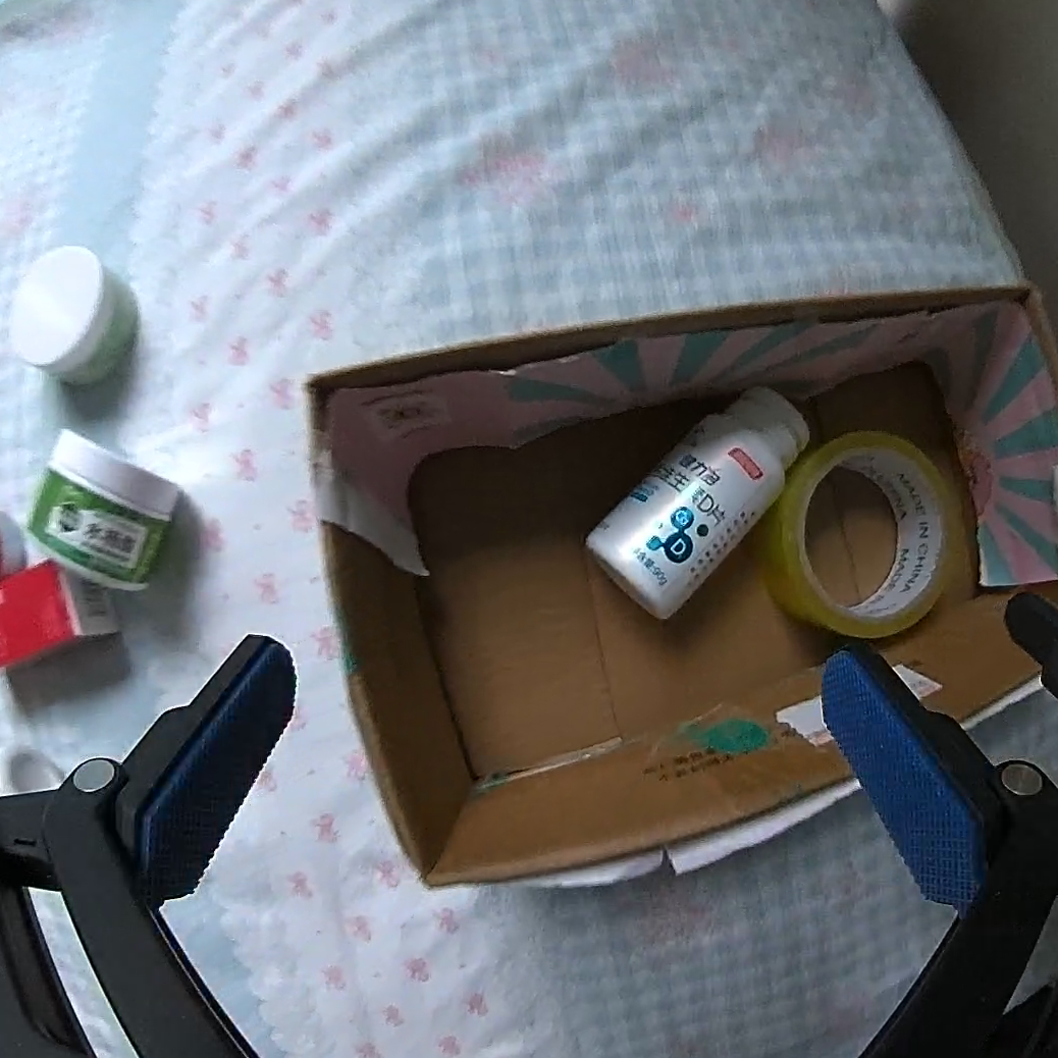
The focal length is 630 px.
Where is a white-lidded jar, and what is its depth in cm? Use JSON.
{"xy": [70, 309], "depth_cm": 24.4}
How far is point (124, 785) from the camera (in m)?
0.062
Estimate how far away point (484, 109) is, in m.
0.321
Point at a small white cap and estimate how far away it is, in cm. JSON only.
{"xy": [76, 456], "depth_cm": 21.4}
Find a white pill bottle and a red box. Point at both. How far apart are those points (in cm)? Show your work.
White pill bottle: at (716, 483), depth ≈ 24.9 cm
Red box: at (42, 607), depth ≈ 22.0 cm
Difference in the image plane ≈ 31.9 cm
Depth difference = 24.9 - 22.0 = 2.9 cm
Straight-line distance = √(difference in the image plane² + depth difference²) = √(31.9² + 2.9²) = 32.0 cm
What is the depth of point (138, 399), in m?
0.280
